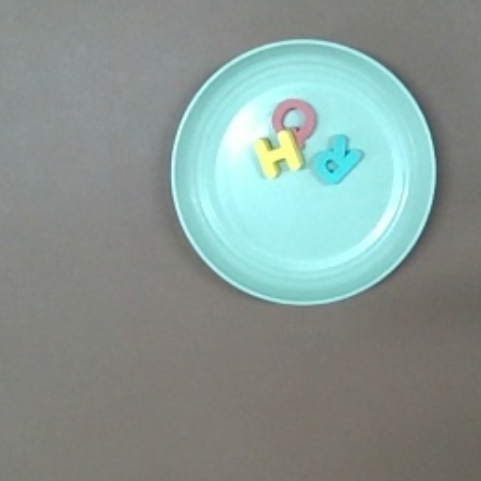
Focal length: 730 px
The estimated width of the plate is 0.199 m.
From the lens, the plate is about 0.570 m away.
